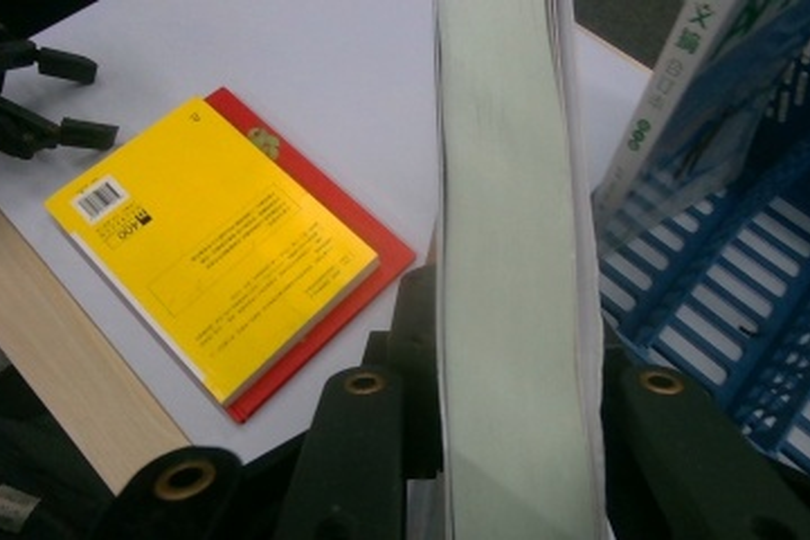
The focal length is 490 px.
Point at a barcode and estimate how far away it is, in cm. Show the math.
Location: (104, 194)
Edge pixels: (81, 212), (119, 184)
Span in the image = √((119 - 81)² + (212 - 184)²) = 47 px
True span ≈ 3.4 cm
Distance = focal length · true span / span in the image = 490 · 3.4 / 47 = 35.4 cm
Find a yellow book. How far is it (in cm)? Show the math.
Location: (228, 255)
Edge pixels: (133, 306), (282, 169)
Span in the image = √((282 - 133)² + (306 - 169)²) = 202 px
True span ≈ 14.5 cm
Distance = focal length · true span / span in the image = 490 · 14.5 / 202 = 35.2 cm
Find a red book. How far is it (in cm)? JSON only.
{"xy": [397, 255], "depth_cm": 38.0}
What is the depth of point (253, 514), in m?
0.063
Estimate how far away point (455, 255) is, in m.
0.074
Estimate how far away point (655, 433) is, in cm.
6.2
